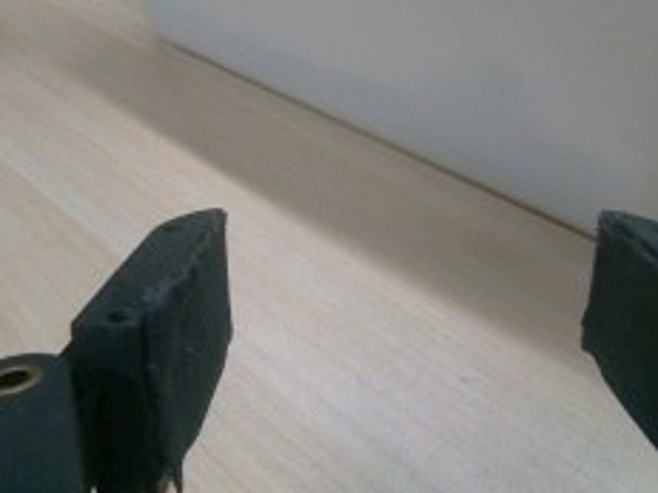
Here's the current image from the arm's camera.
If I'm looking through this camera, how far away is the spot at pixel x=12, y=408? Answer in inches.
2.5 inches
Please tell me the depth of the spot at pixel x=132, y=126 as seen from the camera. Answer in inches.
10.0 inches
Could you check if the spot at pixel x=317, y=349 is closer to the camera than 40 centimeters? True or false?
true
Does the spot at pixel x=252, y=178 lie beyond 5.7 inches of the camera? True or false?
true
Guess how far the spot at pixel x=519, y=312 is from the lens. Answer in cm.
18.2 centimeters
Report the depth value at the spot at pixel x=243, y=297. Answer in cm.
19.7 centimeters
